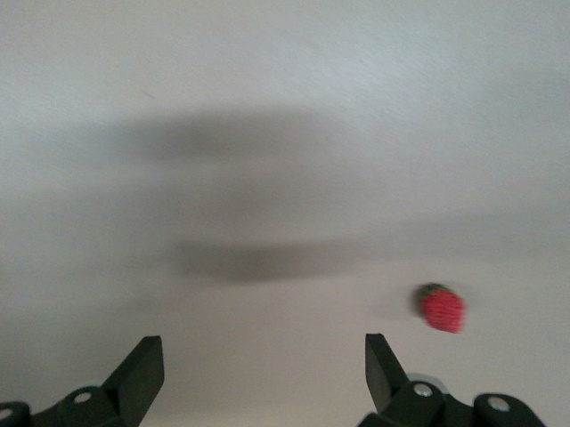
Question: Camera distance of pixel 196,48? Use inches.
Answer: It's roughly 9.0 inches from the lens.

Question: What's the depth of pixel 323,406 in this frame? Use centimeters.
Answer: It's about 31.1 centimeters away.

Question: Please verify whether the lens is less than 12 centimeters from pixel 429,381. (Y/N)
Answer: N

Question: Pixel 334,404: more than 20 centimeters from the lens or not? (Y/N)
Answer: Y

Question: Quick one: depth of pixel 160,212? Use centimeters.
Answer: The camera is 26.2 centimeters from pixel 160,212.

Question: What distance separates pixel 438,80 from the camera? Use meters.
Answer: The camera is 0.227 meters from pixel 438,80.

